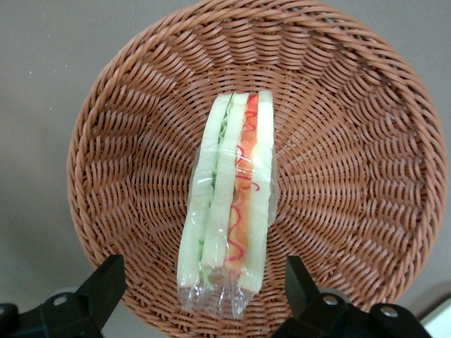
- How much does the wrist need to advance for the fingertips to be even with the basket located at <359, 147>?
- 9.0 cm
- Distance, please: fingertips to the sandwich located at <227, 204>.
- 3.5 cm
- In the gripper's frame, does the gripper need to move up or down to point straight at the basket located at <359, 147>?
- up
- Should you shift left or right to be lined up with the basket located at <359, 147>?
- right
